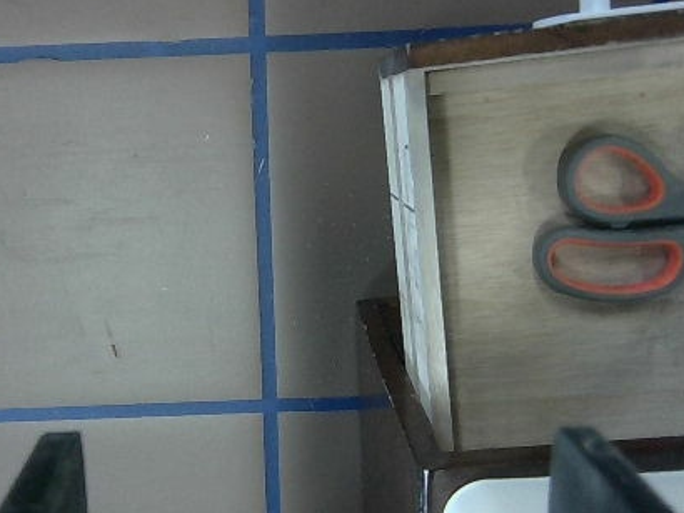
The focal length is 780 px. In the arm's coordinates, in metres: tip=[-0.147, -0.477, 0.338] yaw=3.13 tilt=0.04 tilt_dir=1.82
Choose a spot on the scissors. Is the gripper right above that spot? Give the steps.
Scissors: pixel (658, 224)
Going straight down, the gripper lands at: (286, 178)
Gap right in the image: about 0.172 m
Gap up in the image: about -0.005 m
Image right, in the arm's axes = (cos(yaw), sin(yaw)) = (cos(3.13), sin(3.13)) = (-1.000, 0.012)
Image up, in the arm's axes = (-sin(yaw), cos(yaw)) = (-0.012, -1.000)
Move = gap right * image right + gap up * image up = 0.172 * (-1.000, 0.012) + (-0.005) * (-0.012, -1.000) = (-0.172, 0.007) m
New position = tip + move = (-0.147, -0.477) + (-0.172, 0.007) = (-0.319, -0.470) m
Length of the move = sqrt((-0.172)^2 + 0.007^2) = 0.172 m
Lined up (within 0.02 m)? 0.172 >= 0.02, so no
